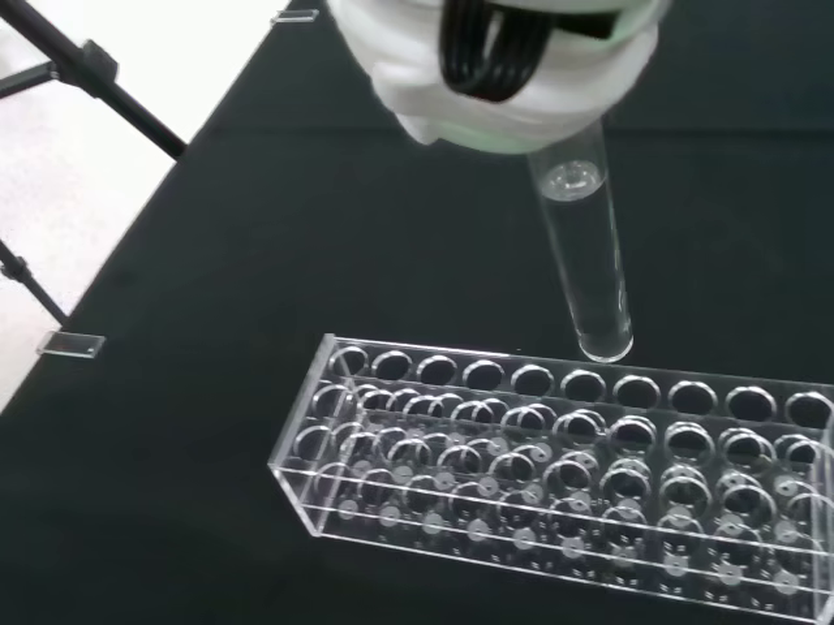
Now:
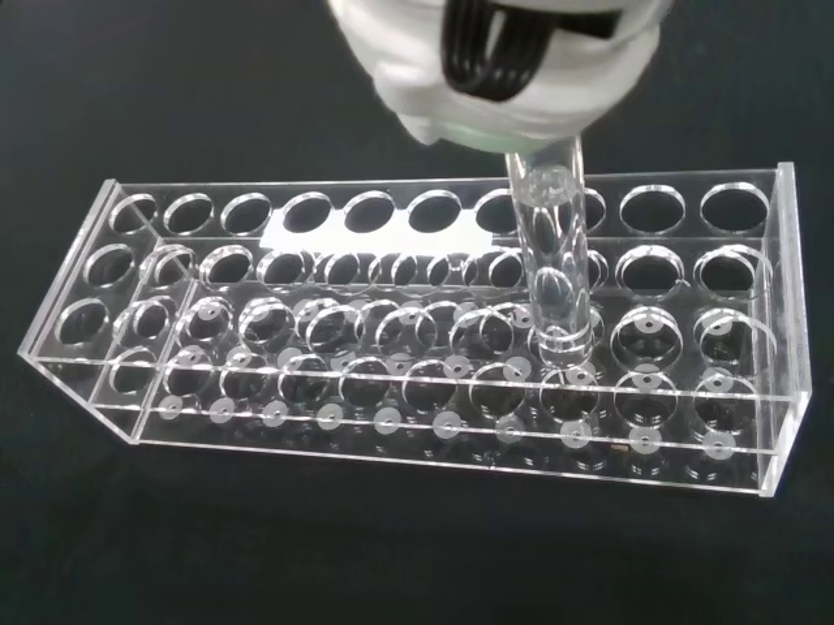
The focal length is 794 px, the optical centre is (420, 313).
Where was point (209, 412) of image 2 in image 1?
[379, 517]
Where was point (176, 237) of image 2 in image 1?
[381, 384]
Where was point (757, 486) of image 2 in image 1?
[812, 617]
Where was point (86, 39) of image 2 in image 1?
[260, 191]
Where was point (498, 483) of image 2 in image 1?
[612, 598]
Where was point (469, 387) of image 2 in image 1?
[593, 519]
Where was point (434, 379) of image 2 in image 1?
[570, 512]
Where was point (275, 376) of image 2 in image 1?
[432, 493]
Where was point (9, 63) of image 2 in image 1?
[195, 204]
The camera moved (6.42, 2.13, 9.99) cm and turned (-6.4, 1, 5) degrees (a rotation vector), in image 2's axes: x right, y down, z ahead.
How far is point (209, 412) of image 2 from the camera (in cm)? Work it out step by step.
Match in image 1: (379, 517)
Lens distortion: small
With the camera's turn undone = (379, 517) rotated by (6.4, -1, -5) degrees = (380, 428)
Parallax in x = 380 - 209 = 171 px
Pixels from centre = 380 - 420 = -40 px
Depth = (focal length * move right - pixels from centre * move ahead) / parallax = (794 * 6.42 - (-40) * 9.99) / 171 = (5097.48 - (-399.6)) / 171 = 5497.08 / 171 = 32.1 cm
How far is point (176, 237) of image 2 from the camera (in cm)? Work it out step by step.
Match in image 1: (381, 384)
Lens distortion: small
With the camera's turn undone = (381, 384) rotated by (6.4, -1, -5) degrees = (370, 299)
Parallax in x = 370 - 176 = 194 px
Pixels from centre = 370 - 420 = -50 px
Depth = (focal length * move right - pixels from centre * move ahead) / parallax = (794 * 6.42 - (-50) * 9.99) / 194 = (5097.48 - (-499.5)) / 194 = 5596.98 / 194 = 28.9 cm
